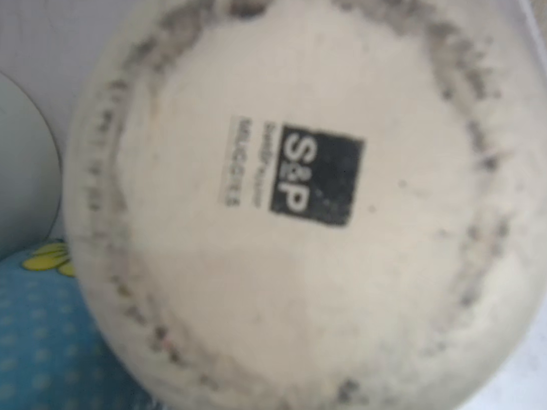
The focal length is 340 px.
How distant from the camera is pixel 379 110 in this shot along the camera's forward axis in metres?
0.05

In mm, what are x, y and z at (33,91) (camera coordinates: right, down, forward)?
(-83, -37, 122)

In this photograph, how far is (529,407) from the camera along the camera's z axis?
5.82 inches

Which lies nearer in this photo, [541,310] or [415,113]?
[415,113]

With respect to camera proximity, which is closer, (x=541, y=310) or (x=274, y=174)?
(x=274, y=174)

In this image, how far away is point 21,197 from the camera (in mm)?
109

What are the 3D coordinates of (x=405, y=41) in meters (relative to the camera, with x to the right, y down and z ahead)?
(0.020, -0.023, 0.051)

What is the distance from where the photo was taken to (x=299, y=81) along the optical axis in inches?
2.08

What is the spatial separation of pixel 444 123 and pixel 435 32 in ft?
0.04

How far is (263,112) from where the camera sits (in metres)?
0.05

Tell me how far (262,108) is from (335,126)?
0.01 metres

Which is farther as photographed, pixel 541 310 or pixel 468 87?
pixel 541 310

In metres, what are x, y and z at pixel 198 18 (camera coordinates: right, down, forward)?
(-0.012, -0.028, 0.055)

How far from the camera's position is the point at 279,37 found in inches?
2.11

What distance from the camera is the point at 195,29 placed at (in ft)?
0.18

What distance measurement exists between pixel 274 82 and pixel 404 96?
0.02m

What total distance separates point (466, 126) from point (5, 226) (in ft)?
0.40

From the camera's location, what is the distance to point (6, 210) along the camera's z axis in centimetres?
10.4

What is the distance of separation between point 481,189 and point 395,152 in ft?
0.04

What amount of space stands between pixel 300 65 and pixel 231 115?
13mm

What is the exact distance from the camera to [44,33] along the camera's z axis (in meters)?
0.12
